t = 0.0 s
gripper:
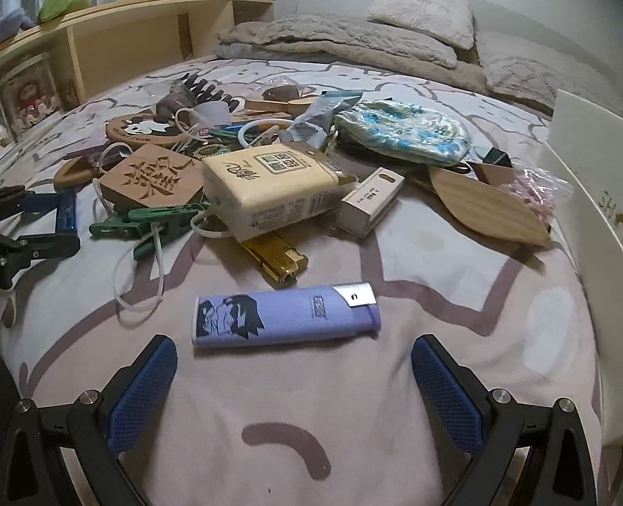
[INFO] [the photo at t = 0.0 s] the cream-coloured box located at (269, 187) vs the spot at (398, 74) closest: cream-coloured box located at (269, 187)
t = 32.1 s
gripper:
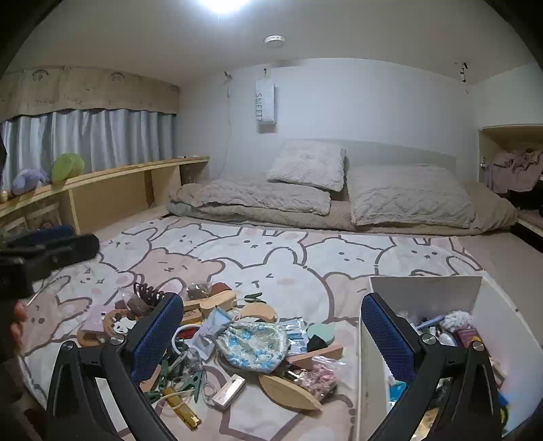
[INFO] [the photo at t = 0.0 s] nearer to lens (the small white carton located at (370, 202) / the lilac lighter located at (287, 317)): lilac lighter
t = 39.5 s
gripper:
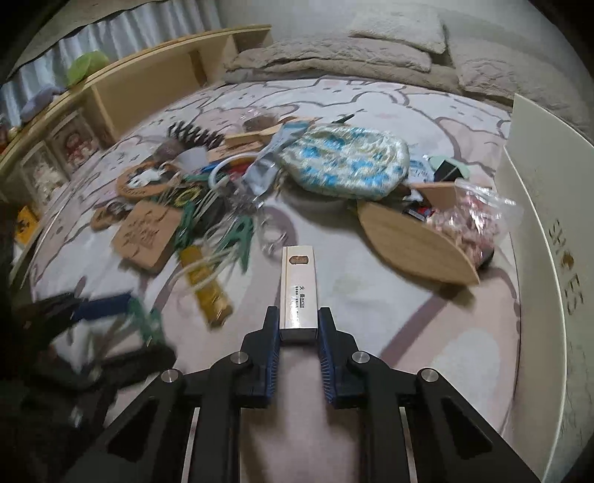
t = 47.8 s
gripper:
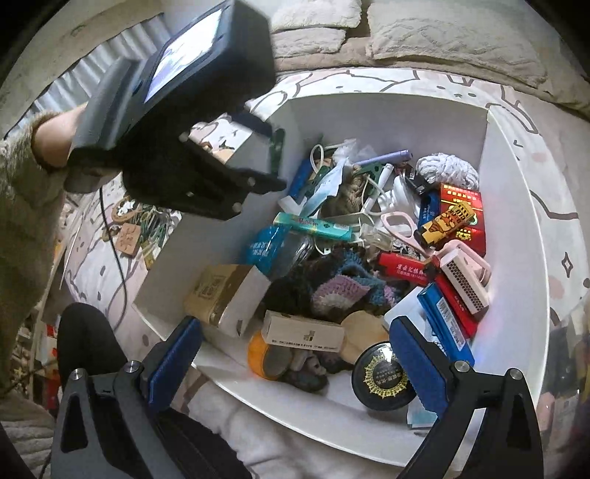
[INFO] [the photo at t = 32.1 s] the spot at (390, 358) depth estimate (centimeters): 6.7
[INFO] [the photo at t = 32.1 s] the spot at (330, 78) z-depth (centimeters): 106.1
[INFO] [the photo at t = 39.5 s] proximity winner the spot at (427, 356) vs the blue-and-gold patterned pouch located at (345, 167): spot at (427, 356)
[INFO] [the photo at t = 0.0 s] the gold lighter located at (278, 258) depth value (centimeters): 13.5
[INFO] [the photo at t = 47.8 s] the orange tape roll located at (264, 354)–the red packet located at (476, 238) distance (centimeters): 22.4
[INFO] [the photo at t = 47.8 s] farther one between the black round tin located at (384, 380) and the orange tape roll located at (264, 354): orange tape roll
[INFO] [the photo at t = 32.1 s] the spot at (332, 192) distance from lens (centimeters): 104.3
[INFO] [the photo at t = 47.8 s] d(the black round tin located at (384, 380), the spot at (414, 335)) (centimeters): 5.4
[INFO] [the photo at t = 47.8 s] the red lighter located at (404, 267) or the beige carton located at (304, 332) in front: beige carton
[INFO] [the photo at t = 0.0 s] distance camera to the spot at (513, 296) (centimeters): 12.2
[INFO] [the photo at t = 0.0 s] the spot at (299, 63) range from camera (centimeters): 68.0
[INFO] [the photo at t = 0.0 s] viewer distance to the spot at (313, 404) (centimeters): 9.0
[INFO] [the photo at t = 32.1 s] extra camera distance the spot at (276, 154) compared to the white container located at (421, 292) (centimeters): 102.0
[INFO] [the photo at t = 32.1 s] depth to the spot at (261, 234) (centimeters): 82.6
